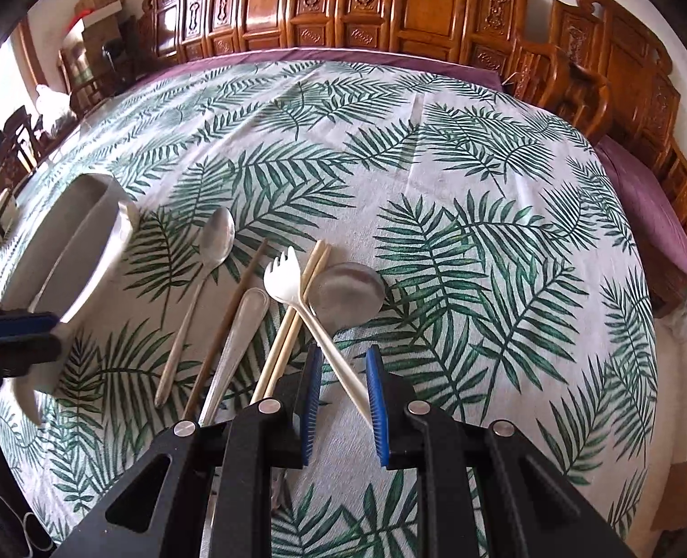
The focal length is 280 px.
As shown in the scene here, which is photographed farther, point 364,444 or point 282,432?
point 364,444

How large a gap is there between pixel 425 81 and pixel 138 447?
550 millimetres

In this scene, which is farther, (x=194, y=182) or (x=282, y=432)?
(x=194, y=182)

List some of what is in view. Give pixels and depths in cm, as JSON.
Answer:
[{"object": "leaf-print cloth", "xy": [436, 171], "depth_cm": 22.7}, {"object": "spork", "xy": [300, 302], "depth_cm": 14.5}]

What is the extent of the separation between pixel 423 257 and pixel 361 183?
0.272 feet

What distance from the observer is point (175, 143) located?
278 millimetres

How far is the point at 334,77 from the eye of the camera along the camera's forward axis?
35.2 cm

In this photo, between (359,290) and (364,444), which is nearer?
(364,444)

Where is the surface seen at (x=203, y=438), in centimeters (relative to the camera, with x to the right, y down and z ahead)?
(-4.3, 4.8, 6.7)

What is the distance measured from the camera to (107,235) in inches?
6.76

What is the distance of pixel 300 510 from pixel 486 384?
0.410ft

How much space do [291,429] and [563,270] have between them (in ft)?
0.73

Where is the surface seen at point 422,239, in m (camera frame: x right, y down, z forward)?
(0.055, -0.028, 0.188)

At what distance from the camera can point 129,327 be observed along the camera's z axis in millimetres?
159

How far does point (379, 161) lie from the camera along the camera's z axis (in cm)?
23.3

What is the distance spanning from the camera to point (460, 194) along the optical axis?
0.696ft

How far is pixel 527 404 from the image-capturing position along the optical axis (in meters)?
0.13

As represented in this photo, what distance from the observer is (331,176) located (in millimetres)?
223
